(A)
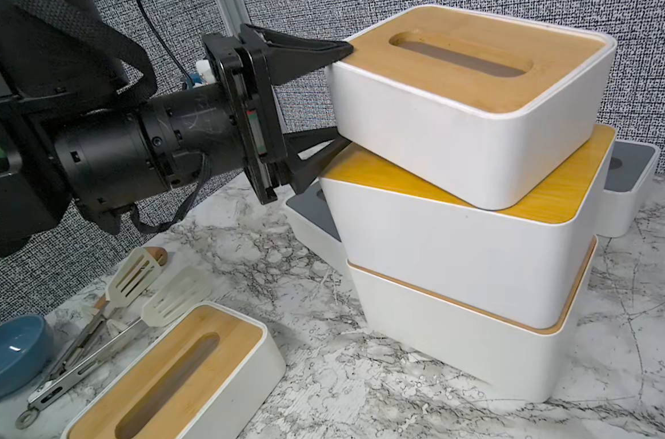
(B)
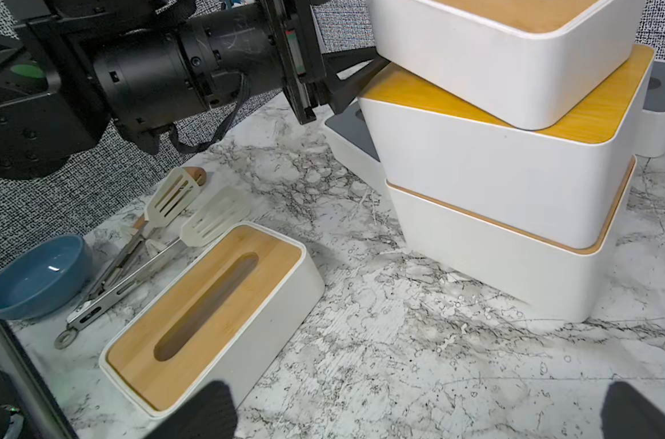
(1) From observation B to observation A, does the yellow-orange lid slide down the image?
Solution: Yes.
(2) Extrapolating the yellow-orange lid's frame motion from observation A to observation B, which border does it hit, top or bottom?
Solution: Top.
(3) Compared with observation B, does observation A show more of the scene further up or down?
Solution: Up.
